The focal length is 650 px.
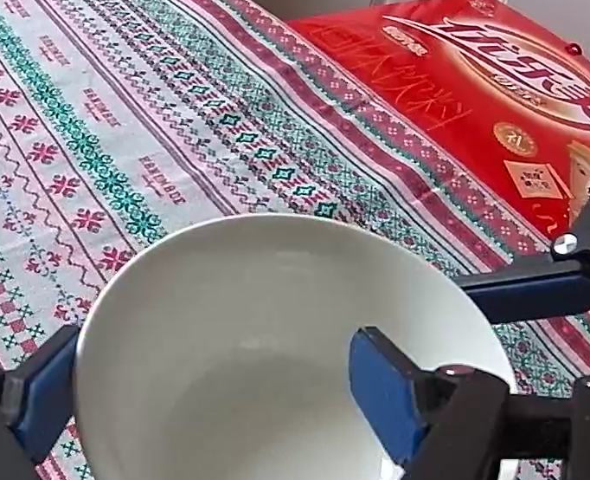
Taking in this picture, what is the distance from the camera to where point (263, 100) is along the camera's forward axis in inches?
16.33

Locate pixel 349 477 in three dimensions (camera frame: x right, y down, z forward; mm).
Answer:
(16, 65, 168)

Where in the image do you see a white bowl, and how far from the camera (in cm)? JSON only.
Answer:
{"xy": [275, 348], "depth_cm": 18.2}

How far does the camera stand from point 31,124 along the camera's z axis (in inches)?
13.57

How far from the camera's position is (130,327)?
153 mm

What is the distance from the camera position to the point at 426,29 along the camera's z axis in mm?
573

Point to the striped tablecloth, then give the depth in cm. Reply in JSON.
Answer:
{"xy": [57, 142], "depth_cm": 34.0}

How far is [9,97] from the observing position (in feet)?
1.161

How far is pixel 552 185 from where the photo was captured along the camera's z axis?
0.460 meters

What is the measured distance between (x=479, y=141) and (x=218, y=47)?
0.676 feet

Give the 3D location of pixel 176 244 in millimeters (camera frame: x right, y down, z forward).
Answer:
(-30, 1, 163)

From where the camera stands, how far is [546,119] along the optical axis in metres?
0.522

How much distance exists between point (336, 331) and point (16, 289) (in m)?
0.159

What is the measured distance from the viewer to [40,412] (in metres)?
0.106

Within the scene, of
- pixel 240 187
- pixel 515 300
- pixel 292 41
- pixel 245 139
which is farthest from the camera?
pixel 292 41

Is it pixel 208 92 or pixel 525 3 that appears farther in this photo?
pixel 525 3

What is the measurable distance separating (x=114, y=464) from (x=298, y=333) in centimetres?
6.9

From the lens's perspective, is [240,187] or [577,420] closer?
[577,420]

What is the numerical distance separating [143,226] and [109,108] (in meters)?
0.097
